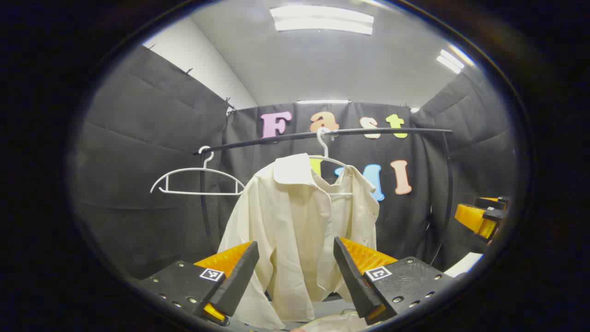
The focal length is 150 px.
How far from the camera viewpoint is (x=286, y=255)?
0.263 m

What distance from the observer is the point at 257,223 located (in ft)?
0.877

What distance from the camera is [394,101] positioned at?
2.235 meters

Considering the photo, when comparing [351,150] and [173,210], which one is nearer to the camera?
[173,210]

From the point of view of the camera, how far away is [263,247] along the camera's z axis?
255 millimetres

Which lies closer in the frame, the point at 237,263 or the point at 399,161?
the point at 237,263

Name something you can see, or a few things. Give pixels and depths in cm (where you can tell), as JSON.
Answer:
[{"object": "cream shirt", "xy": [295, 221]}, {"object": "empty white hanger", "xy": [198, 180]}, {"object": "black rail", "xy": [368, 131], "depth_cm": 40.1}]

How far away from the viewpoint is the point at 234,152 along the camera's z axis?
1.203 m

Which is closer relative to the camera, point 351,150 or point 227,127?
point 351,150

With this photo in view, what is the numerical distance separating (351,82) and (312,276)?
9.838 ft

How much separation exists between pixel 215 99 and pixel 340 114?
1244 millimetres

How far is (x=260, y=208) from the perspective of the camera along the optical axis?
0.280 m

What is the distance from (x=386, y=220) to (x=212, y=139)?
1521 millimetres

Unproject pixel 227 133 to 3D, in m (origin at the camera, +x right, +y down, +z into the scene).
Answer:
(-0.670, -0.394, 1.318)

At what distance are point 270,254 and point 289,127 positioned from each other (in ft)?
3.968

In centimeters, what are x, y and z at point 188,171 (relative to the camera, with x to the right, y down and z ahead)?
(-71.7, 2.5, 80.8)

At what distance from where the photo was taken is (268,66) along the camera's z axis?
6.699 feet

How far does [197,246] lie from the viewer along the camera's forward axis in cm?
66.7
